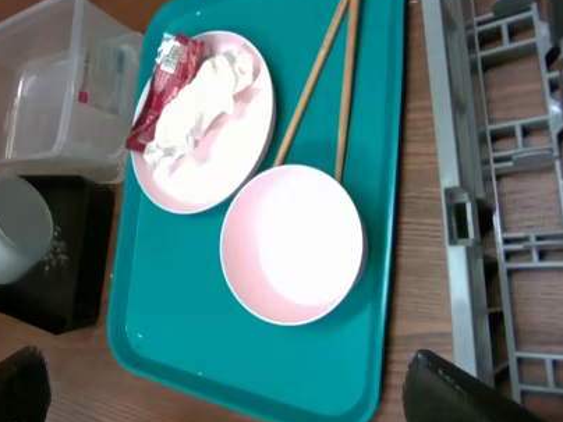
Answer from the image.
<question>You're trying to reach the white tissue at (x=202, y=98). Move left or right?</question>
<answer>left</answer>
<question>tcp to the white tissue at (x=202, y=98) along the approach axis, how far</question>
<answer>0.377 meters</answer>
